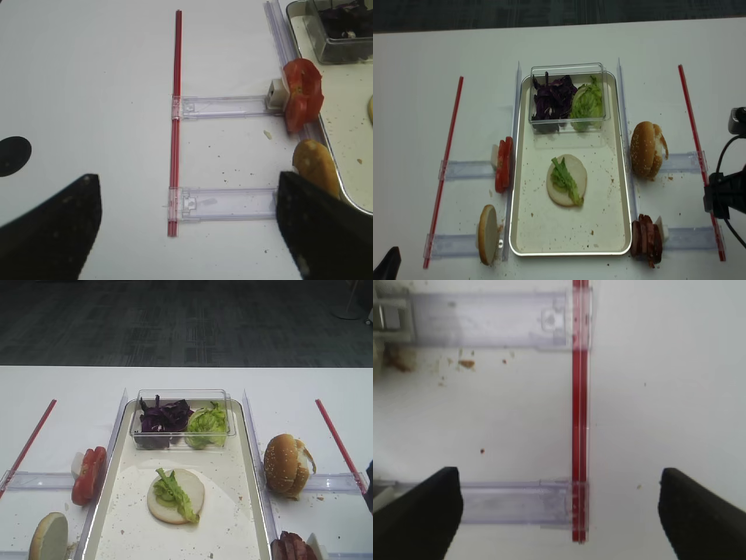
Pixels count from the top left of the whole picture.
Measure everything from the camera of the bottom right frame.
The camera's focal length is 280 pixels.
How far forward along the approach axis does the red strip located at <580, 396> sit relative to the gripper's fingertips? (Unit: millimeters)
87 millimeters
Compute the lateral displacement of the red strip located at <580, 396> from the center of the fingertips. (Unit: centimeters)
right: 1.4 centimeters
